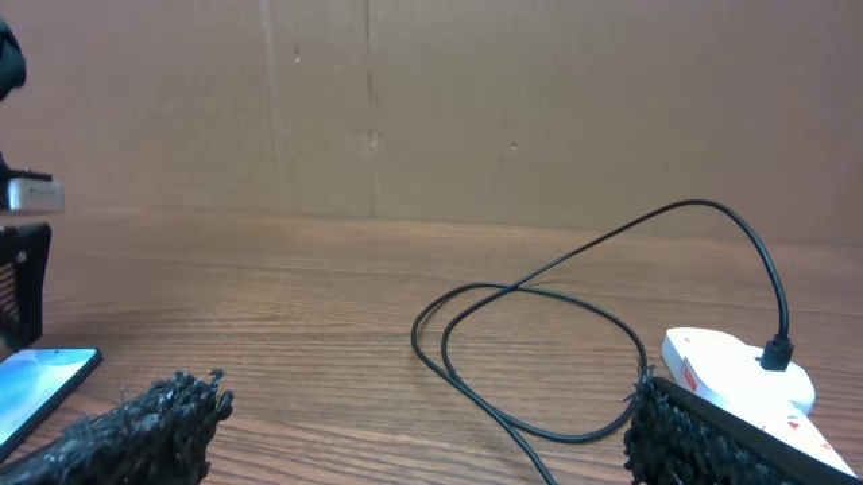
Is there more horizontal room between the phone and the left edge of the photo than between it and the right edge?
No
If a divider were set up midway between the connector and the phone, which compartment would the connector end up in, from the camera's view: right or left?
Right
